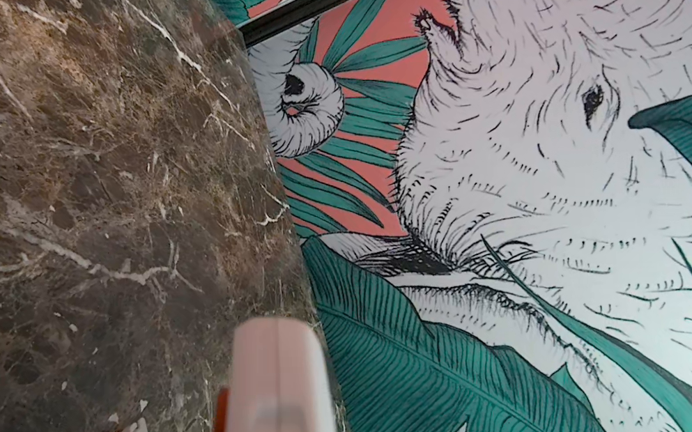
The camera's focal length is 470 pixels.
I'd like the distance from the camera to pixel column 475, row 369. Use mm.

768mm

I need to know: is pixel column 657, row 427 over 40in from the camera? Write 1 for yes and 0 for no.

0

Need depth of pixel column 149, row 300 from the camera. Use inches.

12.4in

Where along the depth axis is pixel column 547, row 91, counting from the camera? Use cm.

77.0cm

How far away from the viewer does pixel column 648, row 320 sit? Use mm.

734mm

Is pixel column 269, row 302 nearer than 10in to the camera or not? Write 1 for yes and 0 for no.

0

